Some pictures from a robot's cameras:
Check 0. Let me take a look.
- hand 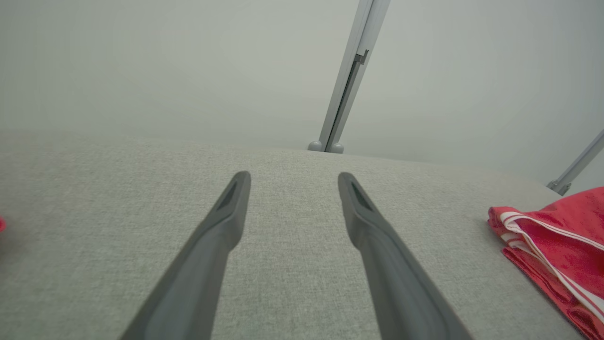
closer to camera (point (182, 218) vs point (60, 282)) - Point (60, 282).
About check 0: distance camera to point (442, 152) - 77.4 cm.
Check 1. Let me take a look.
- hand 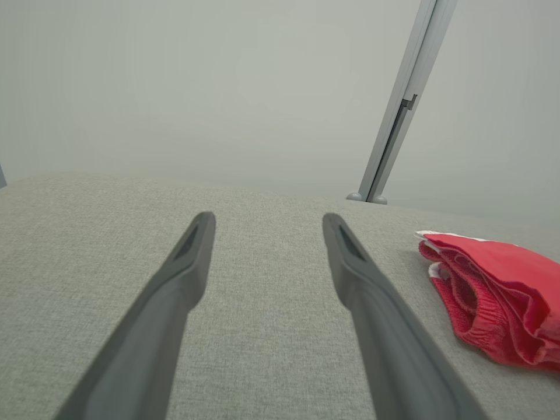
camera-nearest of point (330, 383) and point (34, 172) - Point (330, 383).
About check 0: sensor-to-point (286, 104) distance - 60.2 cm.
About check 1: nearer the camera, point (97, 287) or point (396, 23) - Point (97, 287).
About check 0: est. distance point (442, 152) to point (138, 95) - 89.8 cm.
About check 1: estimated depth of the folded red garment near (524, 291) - 20.8 cm.
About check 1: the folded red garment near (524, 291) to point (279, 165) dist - 56.8 cm.
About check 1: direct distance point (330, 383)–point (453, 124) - 67.6 cm.
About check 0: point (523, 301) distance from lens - 19.5 cm.
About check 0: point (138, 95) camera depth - 53.4 cm.
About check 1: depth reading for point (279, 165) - 71.8 cm.
